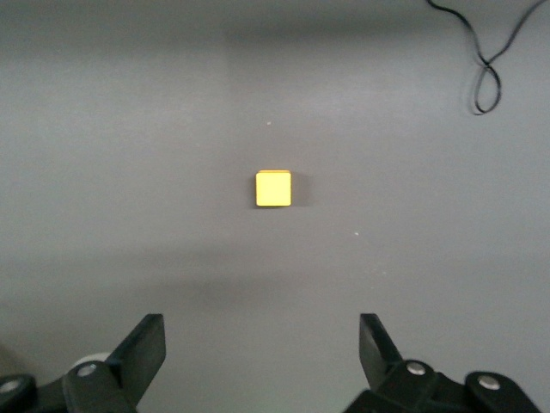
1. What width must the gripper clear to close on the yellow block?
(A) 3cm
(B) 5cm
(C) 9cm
(B) 5cm
